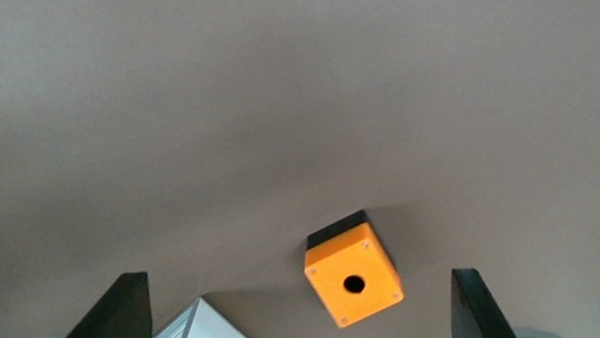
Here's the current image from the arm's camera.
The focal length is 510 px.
How far forward must the end effector still travel before its fingertips come level with the orange box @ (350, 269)?
=> Approx. 12.6 inches
Does the orange box appear on the right-hand side relative to the gripper? Return a boolean.
=> True
